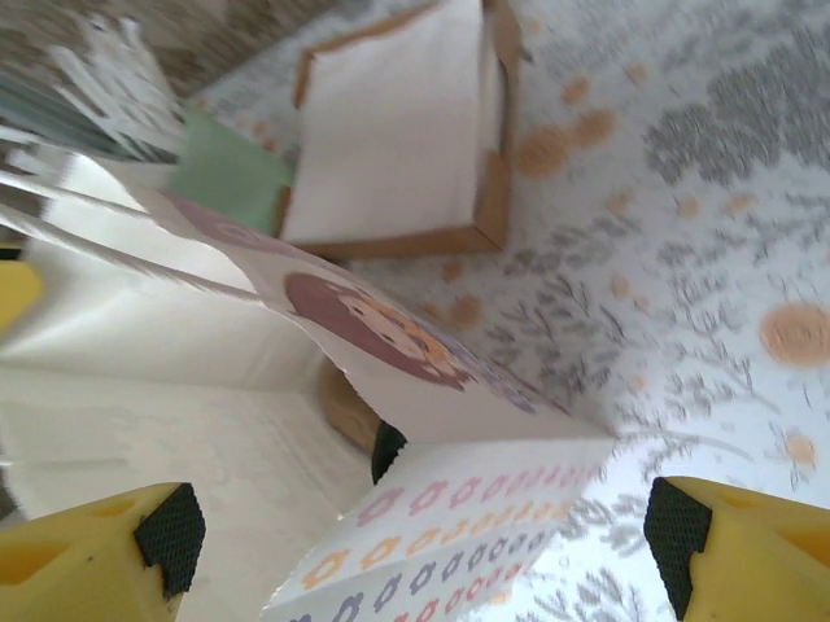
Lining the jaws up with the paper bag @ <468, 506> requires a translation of 0.6 inches right and 2.5 inches down.
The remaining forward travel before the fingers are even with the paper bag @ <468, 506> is 2.3 inches.
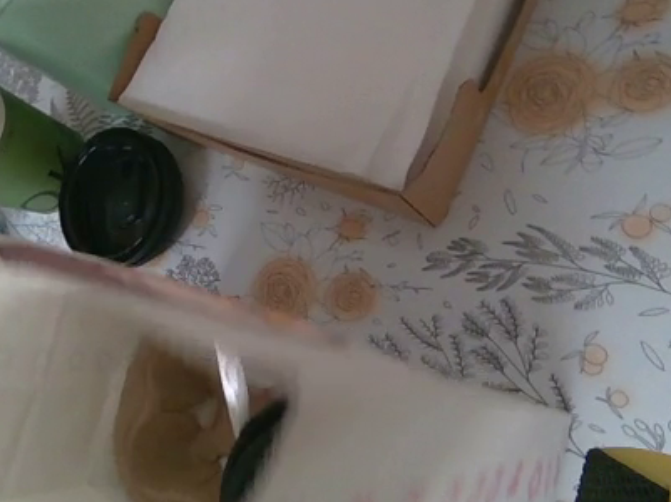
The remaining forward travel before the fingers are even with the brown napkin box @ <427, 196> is 8.5 inches.
